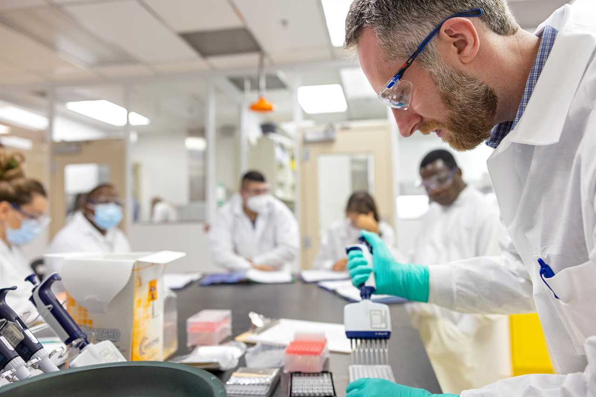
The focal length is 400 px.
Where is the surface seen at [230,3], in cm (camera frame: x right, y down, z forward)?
(-52, -150, 308)

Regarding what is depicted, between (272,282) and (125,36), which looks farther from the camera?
(125,36)

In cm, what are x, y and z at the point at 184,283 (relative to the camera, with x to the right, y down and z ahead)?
(-59, 45, 210)

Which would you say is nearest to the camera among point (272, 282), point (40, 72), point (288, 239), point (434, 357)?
point (434, 357)

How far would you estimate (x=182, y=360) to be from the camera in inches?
37.0

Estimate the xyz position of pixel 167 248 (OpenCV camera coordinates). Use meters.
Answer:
(-1.50, 0.58, 4.62)

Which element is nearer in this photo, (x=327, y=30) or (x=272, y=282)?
(x=272, y=282)

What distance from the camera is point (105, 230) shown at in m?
2.86

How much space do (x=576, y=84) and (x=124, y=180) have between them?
4727 millimetres

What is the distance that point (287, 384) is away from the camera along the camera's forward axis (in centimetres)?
84

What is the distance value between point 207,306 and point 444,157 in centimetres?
149

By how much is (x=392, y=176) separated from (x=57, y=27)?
3319mm

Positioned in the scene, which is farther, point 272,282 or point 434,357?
point 272,282

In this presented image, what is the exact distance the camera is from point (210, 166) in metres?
4.59

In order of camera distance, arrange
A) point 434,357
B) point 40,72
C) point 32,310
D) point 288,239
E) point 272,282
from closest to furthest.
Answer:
point 32,310 < point 434,357 < point 272,282 < point 288,239 < point 40,72

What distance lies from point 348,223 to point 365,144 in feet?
4.00

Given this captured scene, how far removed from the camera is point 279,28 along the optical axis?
3.48m

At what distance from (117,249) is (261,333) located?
199 centimetres

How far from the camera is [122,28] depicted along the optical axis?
3.46 m

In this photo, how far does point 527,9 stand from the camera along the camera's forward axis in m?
3.27

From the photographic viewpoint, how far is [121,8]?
3.13 meters

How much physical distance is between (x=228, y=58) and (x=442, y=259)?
3.10 meters

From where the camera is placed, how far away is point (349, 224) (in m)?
3.18
